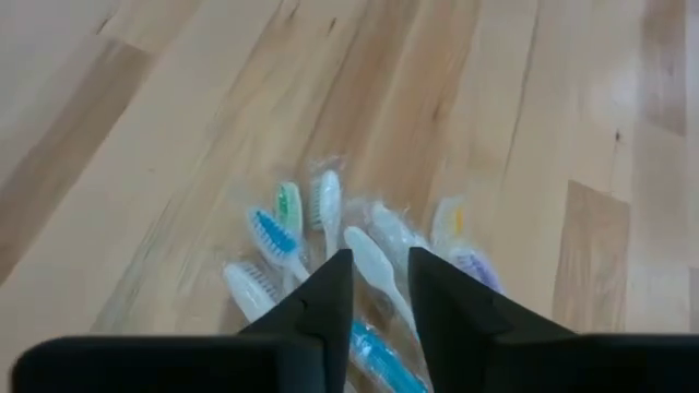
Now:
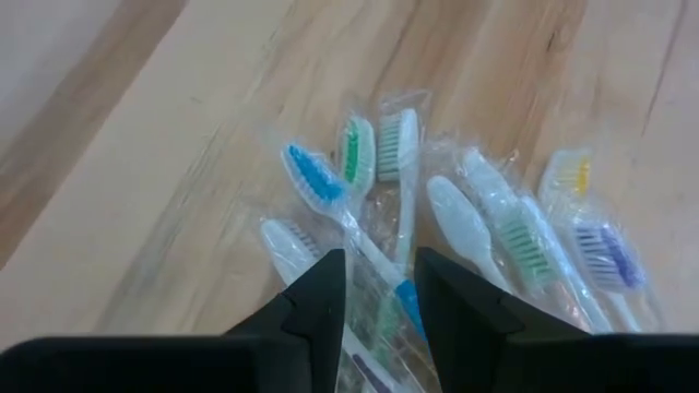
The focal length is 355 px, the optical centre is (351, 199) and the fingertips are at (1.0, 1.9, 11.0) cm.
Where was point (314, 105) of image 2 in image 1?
[253, 170]
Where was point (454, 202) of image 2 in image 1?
[366, 246]
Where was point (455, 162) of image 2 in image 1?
[365, 214]
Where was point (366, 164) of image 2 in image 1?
[296, 218]
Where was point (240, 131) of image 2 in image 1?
[192, 195]
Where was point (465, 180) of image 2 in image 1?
[373, 228]
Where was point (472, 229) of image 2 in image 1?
[380, 266]
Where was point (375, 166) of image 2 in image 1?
[303, 220]
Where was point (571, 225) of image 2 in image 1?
[452, 254]
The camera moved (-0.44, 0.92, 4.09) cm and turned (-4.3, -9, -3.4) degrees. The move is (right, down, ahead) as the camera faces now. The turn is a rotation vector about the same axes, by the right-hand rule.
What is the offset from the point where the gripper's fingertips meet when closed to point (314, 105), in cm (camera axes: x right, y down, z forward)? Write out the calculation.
Match in image 1: (253, 170)
Lens distortion: small
With the camera's turn undone = (253, 170) rotated by (4.3, 9, 3.4) degrees = (313, 140)
Disparity in y = 140 - 105 = 35 px
Pixels from centre = 140 - 199 = -59 px
Depth = (focal length * move down - pixels from centre * move ahead) / disparity = (355 * 0.92 - (-59) * 4.09) / 35 = (326.6 - (-241.31)) / 35 = 567.91 / 35 = 16.2 cm
Right of the camera = (x - centre x) * depth / focal length = (314 - 351) * 16.2 / 355 = -1.7 cm
Down from the camera = (y - centre y) * depth / focal length = (105 - 199) * 16.2 / 355 = -4.3 cm
From the fingertips = (right, down, depth) - fingertips = (-1.7, -4.3, 16.2) - (1.0, 1.9, 11.0) = (-2.7, -6.2, 5.2) cm
Would closing now pinch that exact spot? no
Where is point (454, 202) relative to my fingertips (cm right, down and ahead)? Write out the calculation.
Match in image 1: (366, 246)
Lens distortion: small
With the camera's turn undone = (366, 246) rotated by (4.3, 9, 3.4) degrees = (420, 222)
Disparity in x = 420 - 454 = -34 px
Pixels from centre = 420 - 351 = 69 px
Depth = (focal length * move right - pixels from centre * move ahead) / disparity = (355 * (-0.44) - 69 * 4.09) / (-34) = (-156.2 - 282.21) / (-34) = -438.41 / (-34) = 12.9 cm
Right of the camera = (x - centre x) * depth / focal length = (454 - 351) * 12.9 / 355 = 3.7 cm
Down from the camera = (y - centre y) * depth / focal length = (202 - 199) * 12.9 / 355 = 0.1 cm
From the fingertips = (right, down, depth) - fingertips = (3.7, 0.1, 12.9) - (1.0, 1.9, 11.0) = (2.7, -1.8, 1.9) cm
Would closing now pinch that exact spot? no
